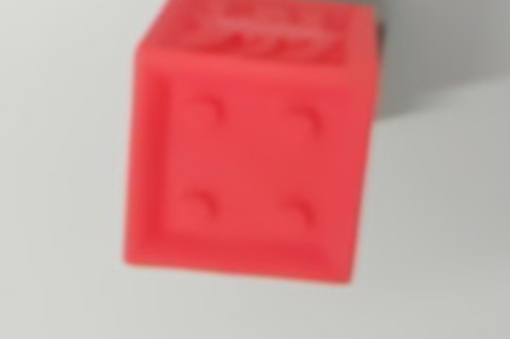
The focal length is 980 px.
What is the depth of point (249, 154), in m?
0.225
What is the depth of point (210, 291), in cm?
35.3
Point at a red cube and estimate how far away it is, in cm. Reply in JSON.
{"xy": [255, 82], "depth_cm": 22.0}
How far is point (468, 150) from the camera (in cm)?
33.7
